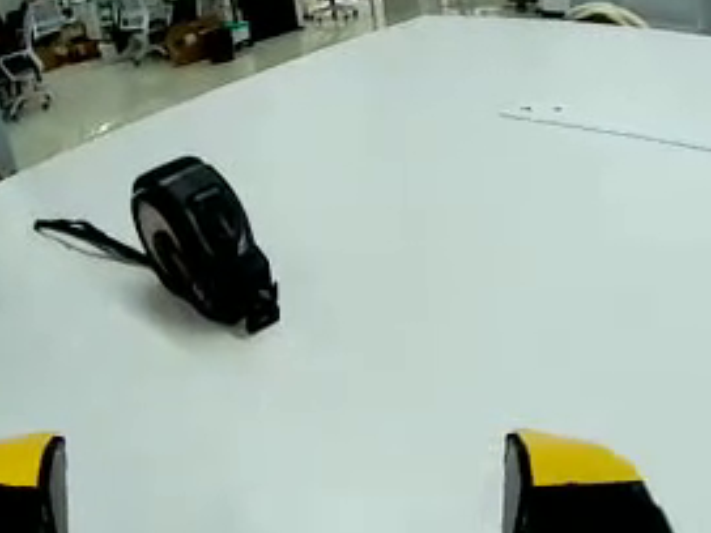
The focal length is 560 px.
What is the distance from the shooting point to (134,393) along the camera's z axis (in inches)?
10.64

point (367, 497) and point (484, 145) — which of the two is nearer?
point (367, 497)

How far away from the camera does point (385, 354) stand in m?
0.28

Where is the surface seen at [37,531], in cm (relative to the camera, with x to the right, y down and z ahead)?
(-6.8, 6.3, 10.0)

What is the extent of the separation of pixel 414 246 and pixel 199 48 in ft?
15.21

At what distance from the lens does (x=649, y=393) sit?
23.4 cm

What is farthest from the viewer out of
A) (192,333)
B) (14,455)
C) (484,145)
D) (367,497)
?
(484,145)

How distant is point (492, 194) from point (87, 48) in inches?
220.84

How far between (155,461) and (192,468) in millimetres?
19

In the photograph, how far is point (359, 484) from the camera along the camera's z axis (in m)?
0.22

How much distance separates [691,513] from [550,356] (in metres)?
0.11

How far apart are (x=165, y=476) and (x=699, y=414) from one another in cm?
24.1

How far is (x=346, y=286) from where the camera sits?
33.7 centimetres

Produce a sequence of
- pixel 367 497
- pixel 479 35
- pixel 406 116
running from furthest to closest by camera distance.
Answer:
pixel 479 35 → pixel 406 116 → pixel 367 497

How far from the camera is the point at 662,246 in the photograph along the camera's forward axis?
328mm

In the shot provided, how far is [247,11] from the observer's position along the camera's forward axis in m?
4.50

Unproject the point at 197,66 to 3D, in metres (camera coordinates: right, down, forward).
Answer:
(-1.289, -1.632, 4.203)

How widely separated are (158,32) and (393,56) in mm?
4802

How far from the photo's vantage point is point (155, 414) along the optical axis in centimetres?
25.7

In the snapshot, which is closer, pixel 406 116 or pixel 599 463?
pixel 599 463

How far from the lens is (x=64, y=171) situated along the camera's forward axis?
57.0cm

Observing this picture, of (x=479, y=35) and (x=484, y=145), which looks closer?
(x=484, y=145)

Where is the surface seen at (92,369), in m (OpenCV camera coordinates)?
(-0.146, 0.063, 0.286)
